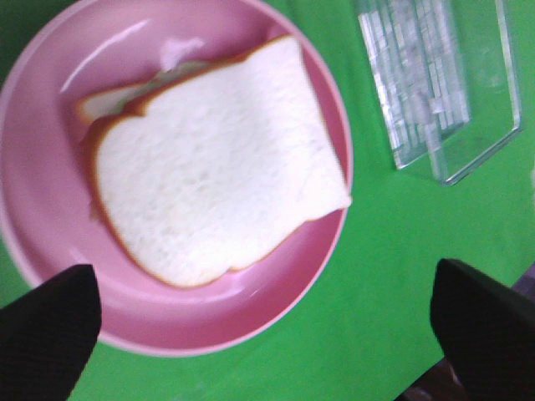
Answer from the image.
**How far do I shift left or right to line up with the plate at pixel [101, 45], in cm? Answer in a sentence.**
With respect to the gripper tips, the lateral displacement of the plate at pixel [101, 45] is 7.8cm left.

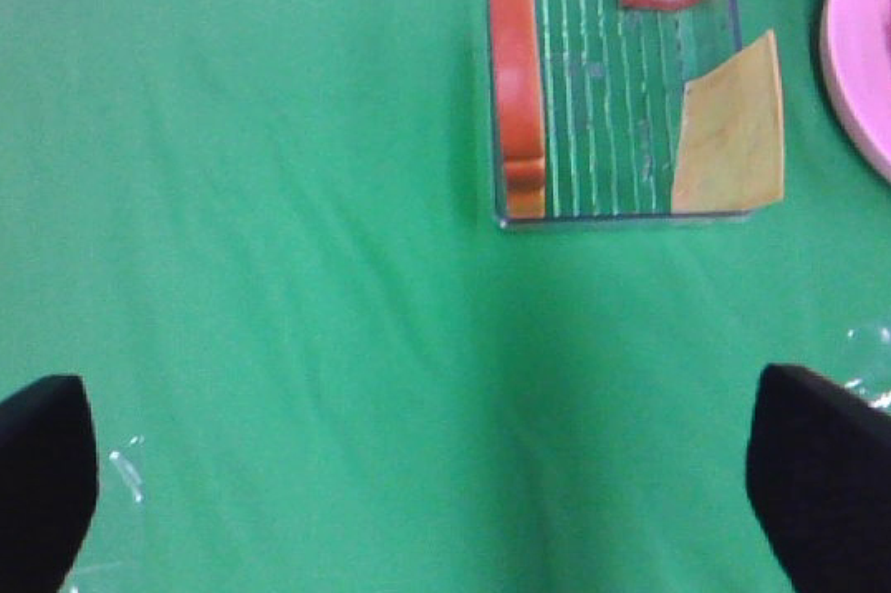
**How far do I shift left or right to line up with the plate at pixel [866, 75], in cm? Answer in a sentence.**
With respect to the gripper tips, the lateral displacement of the plate at pixel [866, 75] is 26.0cm right.

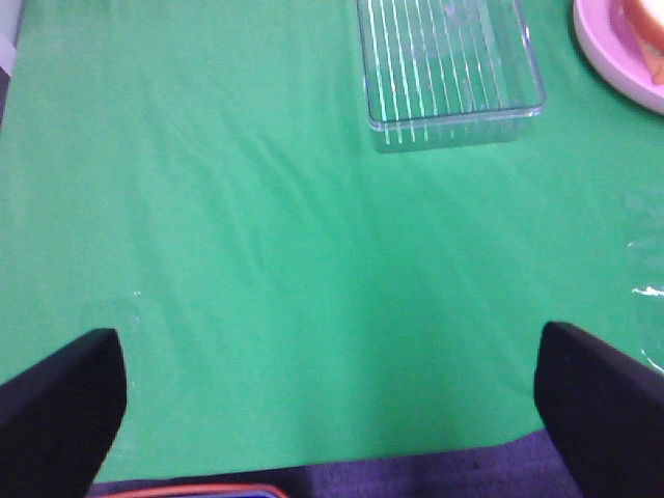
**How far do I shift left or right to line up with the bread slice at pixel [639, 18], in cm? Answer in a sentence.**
With respect to the gripper tips, the lateral displacement of the bread slice at pixel [639, 18] is 26.2cm right.

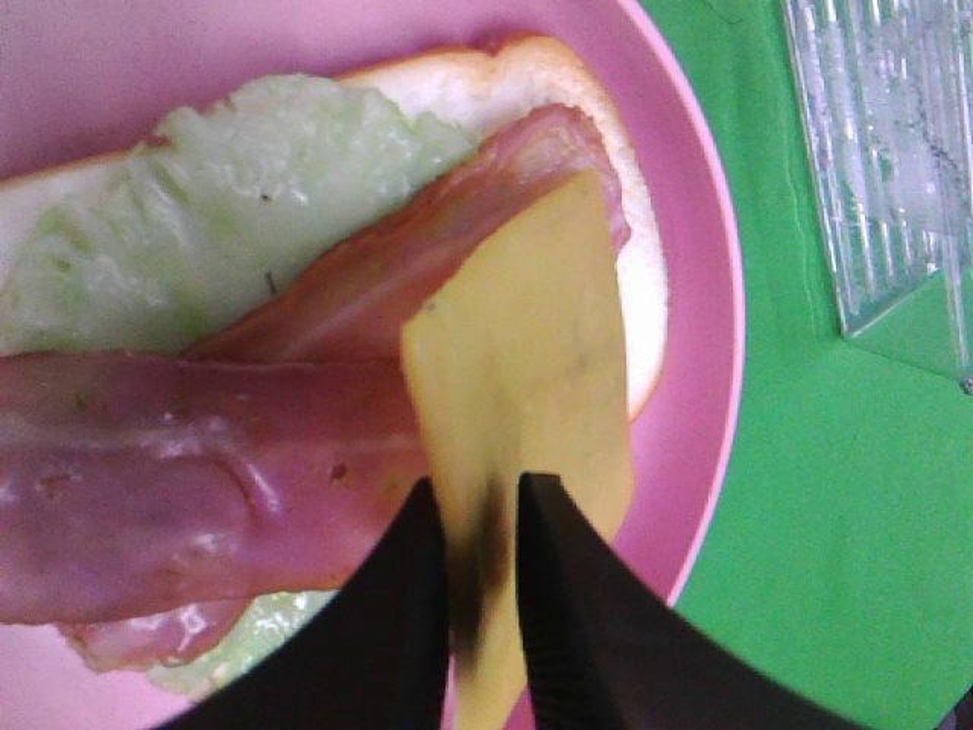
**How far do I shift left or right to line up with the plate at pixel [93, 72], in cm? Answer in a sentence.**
With respect to the gripper tips, the lateral displacement of the plate at pixel [93, 72] is 6.7cm left.

